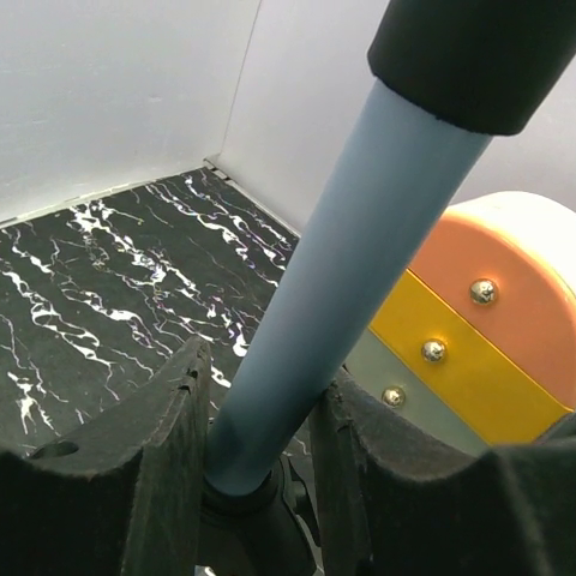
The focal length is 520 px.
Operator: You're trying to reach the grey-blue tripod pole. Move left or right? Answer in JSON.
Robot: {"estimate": "right"}
